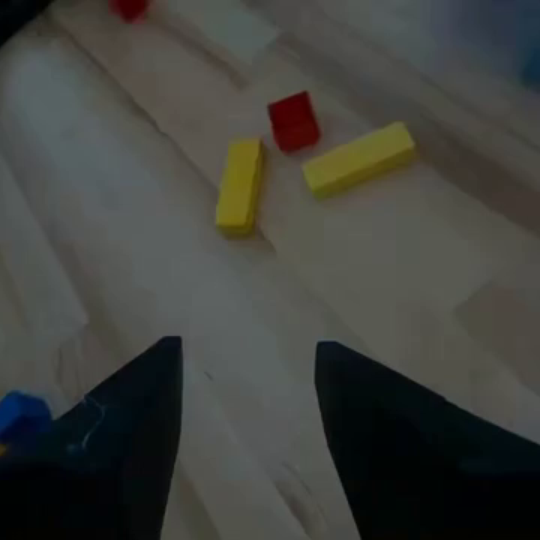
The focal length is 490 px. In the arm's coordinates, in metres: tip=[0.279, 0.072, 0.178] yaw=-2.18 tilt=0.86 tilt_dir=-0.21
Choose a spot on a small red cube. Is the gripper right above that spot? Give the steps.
Small red cube: at (296, 128)
Spot straight below the gripper: (371, 434)
Offset right in the image: about -0.024 m
Offset up in the image: about 0.207 m
Image right, in the arm's axes = (cos(yaw), sin(yaw)) = (cos(-2.18), sin(-2.18)) = (-0.572, -0.820)
Image up, in the arm's axes = (-sin(yaw), cos(yaw)) = (0.820, -0.572)
Move = offset right * image right + offset up * image up = -0.024 * (-0.572, -0.820) + 0.207 * (0.820, -0.572) = (0.183, -0.099) m
New position = tip + move = (0.279, 0.072) + (0.183, -0.099) = (0.462, -0.027) m
Distance to move = sqrt(0.183^2 + (-0.099)^2) = 0.208 m
Lined up (within 0.02 m)? 0.208 >= 0.02, so no
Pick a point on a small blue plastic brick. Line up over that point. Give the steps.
Small blue plastic brick: at (18, 419)
Spot straight below the gripper: (371, 434)
Offset right in the image: about -0.222 m
Offset up in the image: about 0.014 m
Image right, in the arm's axes = (cos(yaw), sin(yaw)) = (cos(-2.18), sin(-2.18)) = (-0.572, -0.820)
Image up, in the arm's axes = (-sin(yaw), cos(yaw)) = (0.820, -0.572)
Move = offset right * image right + offset up * image up = -0.222 * (-0.572, -0.820) + 0.014 * (0.820, -0.572) = (0.138, 0.174) m
New position = tip + move = (0.279, 0.072) + (0.138, 0.174) = (0.417, 0.246) m
Distance to move = sqrt(0.138^2 + 0.174^2) = 0.222 m
Lined up before the move (within 0.02 m)? 0.222 >= 0.02, so no
